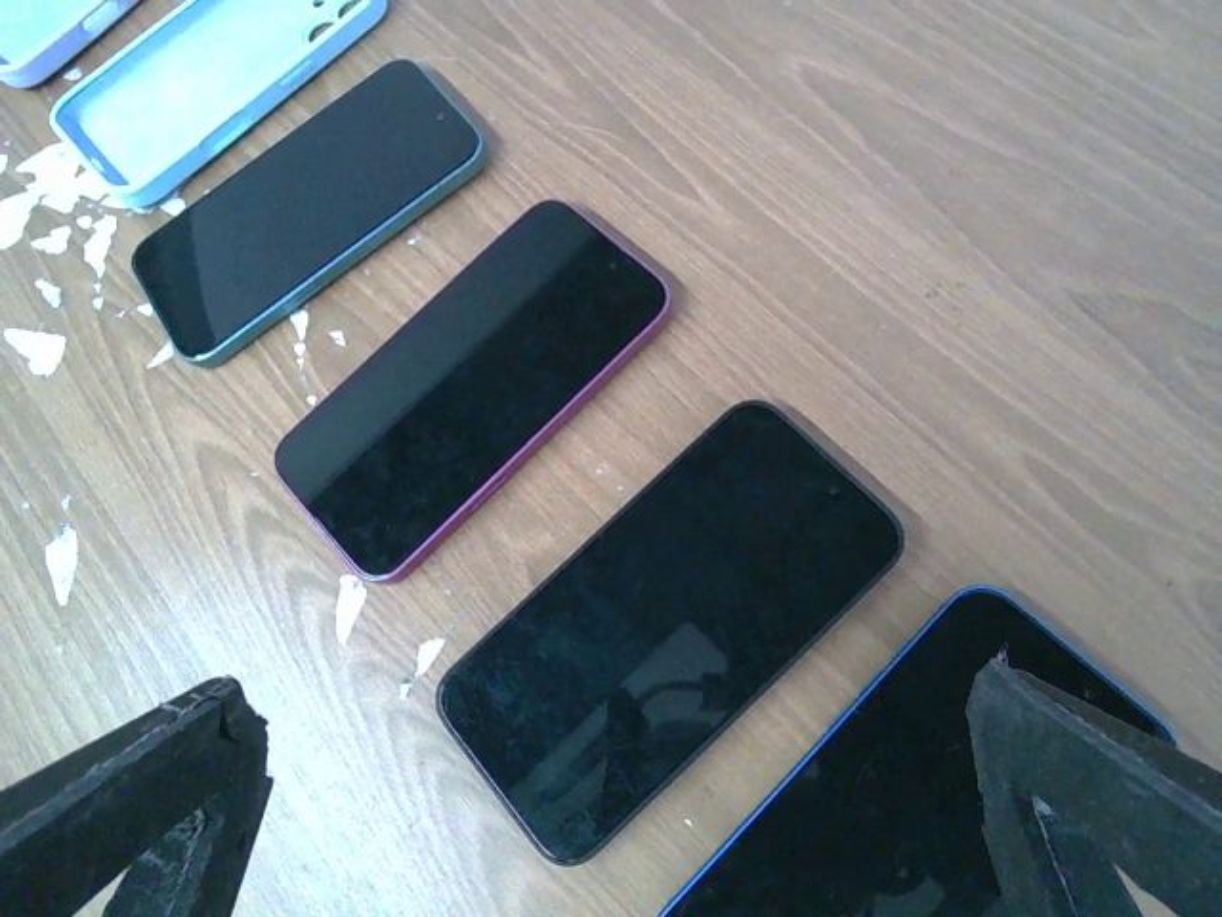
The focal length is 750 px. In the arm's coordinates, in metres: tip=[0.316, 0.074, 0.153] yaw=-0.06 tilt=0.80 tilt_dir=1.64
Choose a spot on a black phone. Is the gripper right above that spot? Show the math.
Black phone: pixel (625, 663)
Spot straight below the gripper: (676, 719)
Offset right in the image ≈ -0.016 m
Offset up in the image ≈ 0.016 m
Image right, in the arm's axes = (cos(yaw), sin(yaw)) = (cos(-0.06), sin(-0.06)) = (0.998, -0.060)
Image up, in the arm's axes = (-sin(yaw), cos(yaw)) = (0.060, 0.998)
Move = offset right × image right + offset up × image up = -0.016 × (0.998, -0.060) + 0.016 × (0.060, 0.998) = (-0.015, 0.017) m
Goal = tip + move = (0.316, 0.074) + (-0.015, 0.017) = (0.301, 0.091) m
Length of the move = √((-0.015)² + 0.017²) = 0.023 m
Lined up (within 0.02 m)? 0.023 ≥ 0.02, so no
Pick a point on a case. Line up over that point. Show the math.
Case: pixel (197, 81)
Spot straight below the gripper: (676, 719)
Offset right in the image ≈ -0.209 m
Offset up in the image ≈ 0.274 m
Image right, in the arm's axes = (cos(yaw), sin(yaw)) = (cos(-0.06), sin(-0.06)) = (0.998, -0.060)
Image up, in the arm's axes = (-sin(yaw), cos(yaw)) = (0.060, 0.998)
Move = offset right × image right + offset up × image up = -0.209 × (0.998, -0.060) + 0.274 × (0.060, 0.998) = (-0.192, 0.286) m
Goal = tip + move = (0.316, 0.074) + (-0.192, 0.286) = (0.124, 0.360) m
Length of the move = √((-0.192)² + 0.286²) = 0.344 m
Lined up before moving (within 0.02 m)? 0.344 ≥ 0.02, so no
